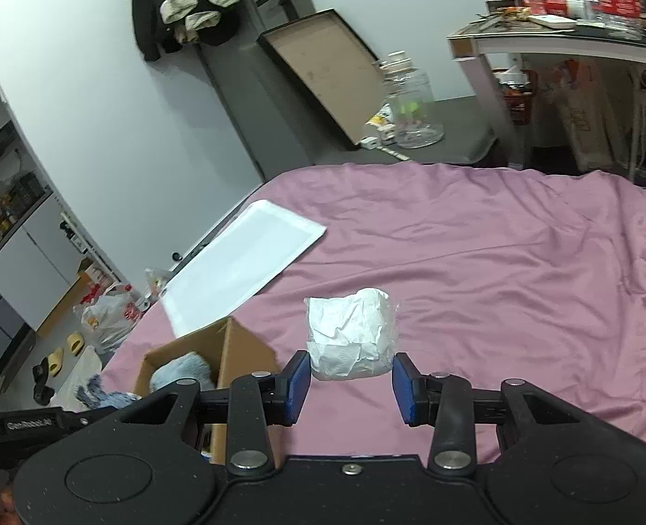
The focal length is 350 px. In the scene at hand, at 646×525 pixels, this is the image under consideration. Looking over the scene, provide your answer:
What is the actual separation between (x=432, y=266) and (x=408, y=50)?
2.781ft

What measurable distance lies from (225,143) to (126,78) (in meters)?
0.640

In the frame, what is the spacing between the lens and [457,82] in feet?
2.924

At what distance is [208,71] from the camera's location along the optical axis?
4.910ft

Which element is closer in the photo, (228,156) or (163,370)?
(163,370)

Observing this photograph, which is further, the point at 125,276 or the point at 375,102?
the point at 125,276

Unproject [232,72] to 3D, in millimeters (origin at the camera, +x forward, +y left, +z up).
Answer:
(1421, 438, 890)

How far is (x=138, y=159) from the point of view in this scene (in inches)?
53.69

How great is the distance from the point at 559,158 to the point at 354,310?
93.6cm

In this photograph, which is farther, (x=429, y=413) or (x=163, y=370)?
(x=163, y=370)

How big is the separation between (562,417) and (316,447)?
27.6 cm

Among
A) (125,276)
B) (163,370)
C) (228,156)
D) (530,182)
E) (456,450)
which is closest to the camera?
(456,450)

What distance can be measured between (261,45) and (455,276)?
30.45 inches

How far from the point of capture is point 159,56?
49.60 inches

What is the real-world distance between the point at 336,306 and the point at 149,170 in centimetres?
156.8

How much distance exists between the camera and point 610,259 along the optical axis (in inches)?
11.87

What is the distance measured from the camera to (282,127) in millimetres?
1519

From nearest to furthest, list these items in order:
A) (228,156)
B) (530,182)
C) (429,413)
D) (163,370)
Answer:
(429,413) → (163,370) → (530,182) → (228,156)

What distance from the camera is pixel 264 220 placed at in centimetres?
67.5

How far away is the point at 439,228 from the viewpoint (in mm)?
459

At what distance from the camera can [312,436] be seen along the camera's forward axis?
30.7 cm

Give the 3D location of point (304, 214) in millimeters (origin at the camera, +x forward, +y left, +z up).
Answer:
(632, 34, 88)

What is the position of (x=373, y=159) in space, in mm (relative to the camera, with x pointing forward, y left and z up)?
(784, -115, 242)
